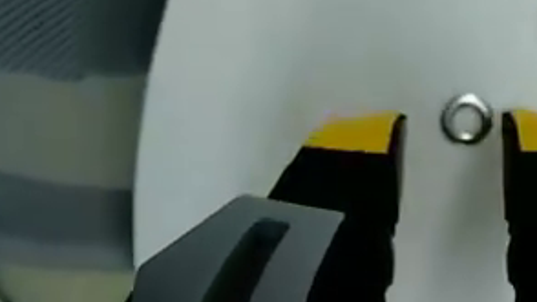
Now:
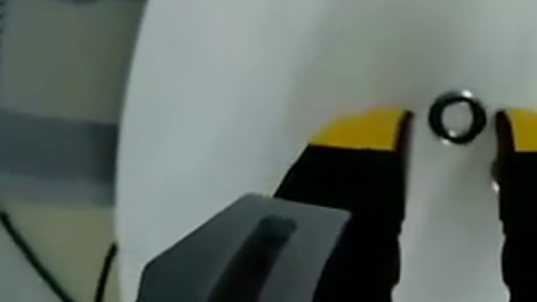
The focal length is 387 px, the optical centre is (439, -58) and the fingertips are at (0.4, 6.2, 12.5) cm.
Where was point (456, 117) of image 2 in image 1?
[466, 121]
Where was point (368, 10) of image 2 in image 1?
[366, 35]
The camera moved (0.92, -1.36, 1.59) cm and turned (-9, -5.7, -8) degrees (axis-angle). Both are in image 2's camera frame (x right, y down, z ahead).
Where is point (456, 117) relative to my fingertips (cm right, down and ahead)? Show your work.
In image 1: (466, 121)
Lens distortion: large, but it mostly cancels out here
Without the rotation = (466, 121) rotated by (9, 5.7, 8) degrees = (482, 57)
Parallax in y = 57 - 117 = -60 px
Pixels from centre = 57 - (-58) = 115 px
Depth = (focal length * move down - pixels from centre * move ahead) / parallax = (387 * (-1.36) - 115 * 1.59) / (-60) = (-526.32 - 182.85) / (-60) = -709.17 / (-60) = 11.8 cm
Right of the camera ~ 0.6 cm
Down from the camera ~ 5.7 cm
From the fingertips = (right, down, depth) - fingertips = (0.6, 5.7, 11.8) - (0.4, 6.2, 12.5) = (0.2, -0.5, -0.7) cm
Between the fingers? yes
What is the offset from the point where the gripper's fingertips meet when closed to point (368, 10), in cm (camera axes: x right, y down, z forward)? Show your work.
In image 1: (366, 35)
Lens distortion: small
Without the rotation = (366, 35) rotated by (9, 5.7, 8) degrees = (399, -36)
Parallax in y = -36 - 10 = -46 px
Pixels from centre = -36 - (-58) = 22 px
Depth = (focal length * move down - pixels from centre * move ahead) / parallax = (387 * (-1.36) - 22 * 1.59) / (-46) = (-526.32 - 34.98) / (-46) = -561.3 / (-46) = 12.2 cm
Right of the camera = (x - centre x) * depth / focal length = (368 - 439) * 12.2 / 387 = -2.2 cm
Down from the camera = (y - centre y) * depth / focal length = (10 - (-58)) * 12.2 / 387 = 2.1 cm
From the fingertips = (right, down, depth) - fingertips = (-2.2, 2.1, 12.2) - (0.4, 6.2, 12.5) = (-2.6, -4.1, -0.3) cm
Between the fingers? no
